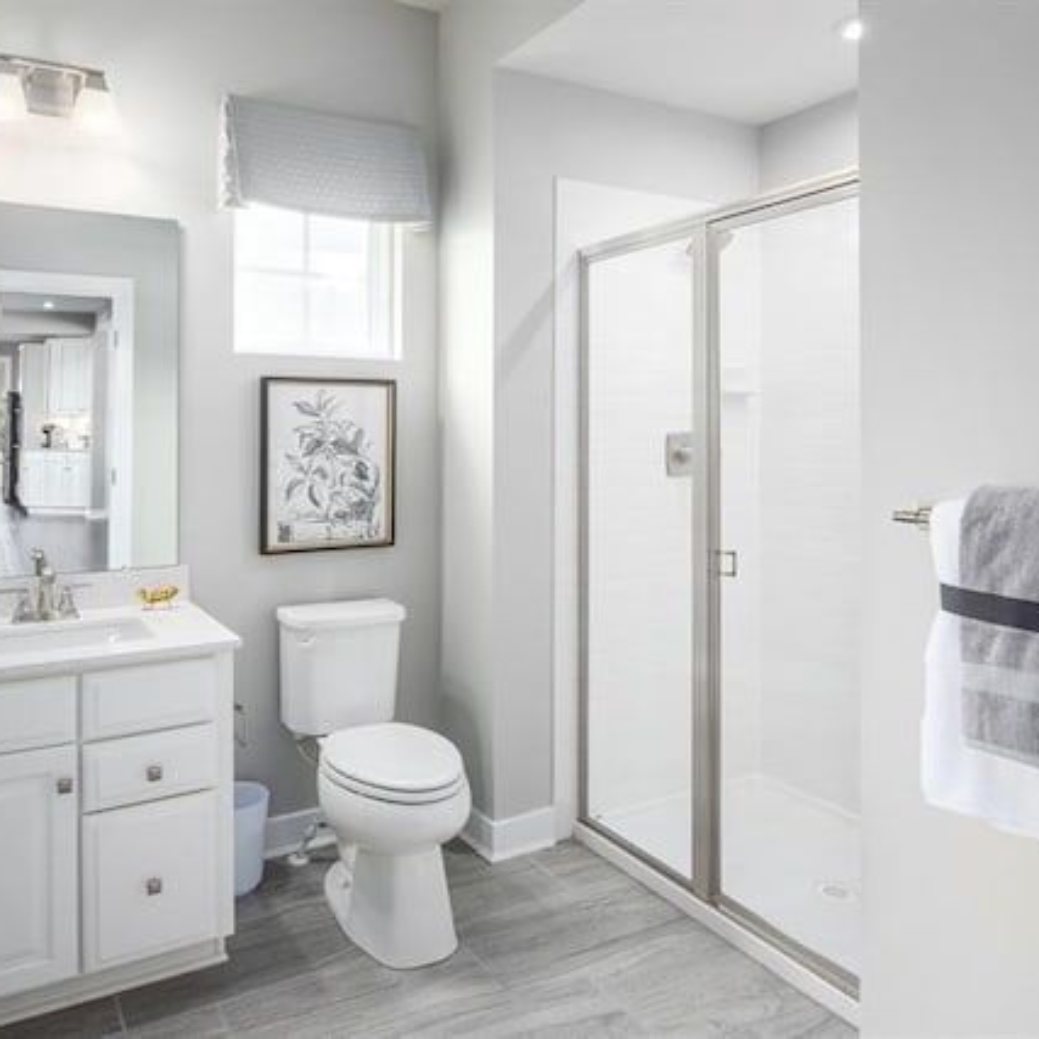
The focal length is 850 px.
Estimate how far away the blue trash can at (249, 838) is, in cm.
252.5
